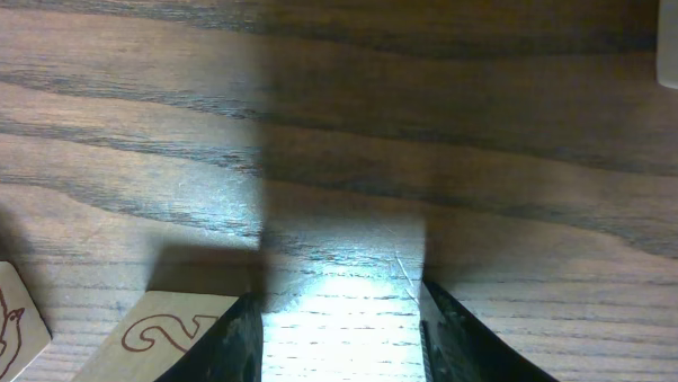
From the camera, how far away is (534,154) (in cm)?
8.1

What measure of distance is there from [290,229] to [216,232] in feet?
0.06

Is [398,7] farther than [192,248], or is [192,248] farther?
[192,248]

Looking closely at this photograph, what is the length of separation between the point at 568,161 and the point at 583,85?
1.6cm

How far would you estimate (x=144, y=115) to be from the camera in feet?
0.27

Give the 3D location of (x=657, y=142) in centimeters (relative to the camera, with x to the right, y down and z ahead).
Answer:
(6.8, -1.0, 7.9)

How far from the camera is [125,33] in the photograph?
7.5 centimetres

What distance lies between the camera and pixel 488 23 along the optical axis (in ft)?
0.23

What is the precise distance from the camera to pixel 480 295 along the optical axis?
0.10 metres

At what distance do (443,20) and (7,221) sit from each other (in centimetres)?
11.8

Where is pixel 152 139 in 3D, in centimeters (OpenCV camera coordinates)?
(-4.3, -1.2, 8.3)

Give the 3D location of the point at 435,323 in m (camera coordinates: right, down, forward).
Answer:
(0.022, 0.030, 0.083)

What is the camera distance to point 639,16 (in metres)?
0.07

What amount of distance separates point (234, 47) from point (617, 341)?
0.12 metres

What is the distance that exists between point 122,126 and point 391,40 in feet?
0.21

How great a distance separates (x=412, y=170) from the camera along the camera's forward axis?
0.273 ft

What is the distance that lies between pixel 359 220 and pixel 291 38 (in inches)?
1.71

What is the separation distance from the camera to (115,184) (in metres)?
0.09

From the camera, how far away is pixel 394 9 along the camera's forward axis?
0.234 ft
